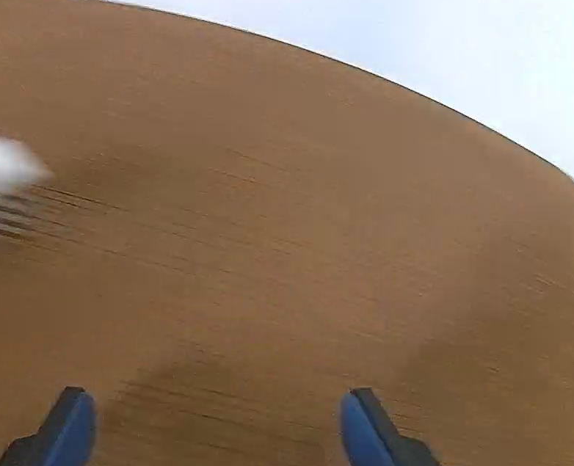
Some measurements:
The nearer to the camera, of the point at (482,36) and the point at (155,448), is the point at (155,448).
From the camera, the point at (321,55) is more distant than the point at (161,395) by 295 mm.
Between the point at (338,191) and the point at (46,139), the one that comes first in depth is the point at (46,139).
The estimated depth of the point at (265,188) from the camera is 229 mm.
The straight-line distance between the point at (321,55) and the point at (155,448) is 398 mm.
